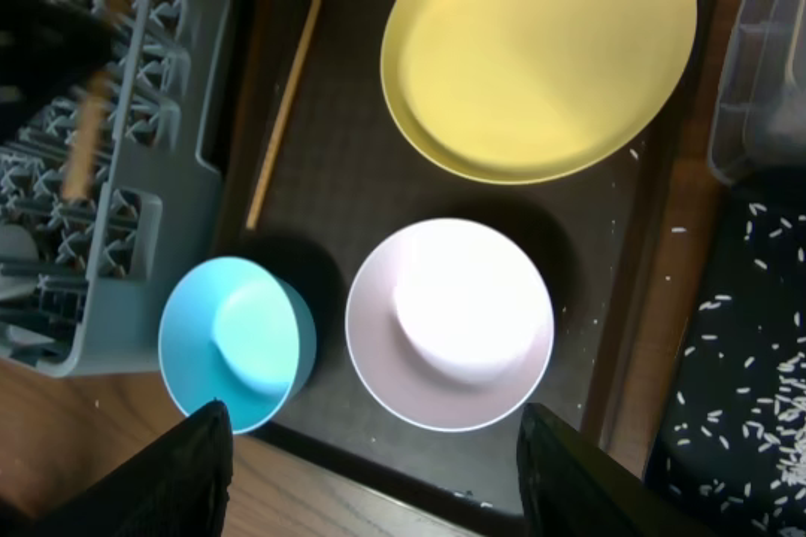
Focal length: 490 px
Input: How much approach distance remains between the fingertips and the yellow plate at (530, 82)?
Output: 26 centimetres.
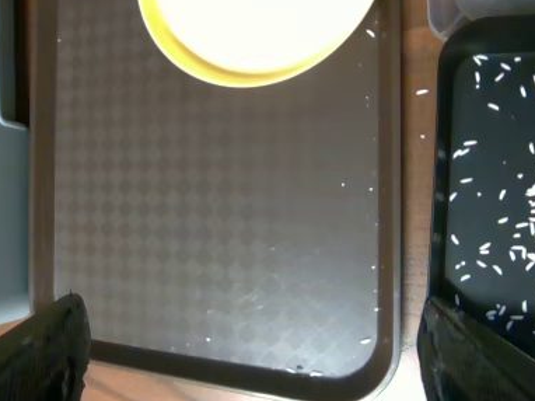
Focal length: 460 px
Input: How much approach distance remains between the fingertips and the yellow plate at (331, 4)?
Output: 25 centimetres.
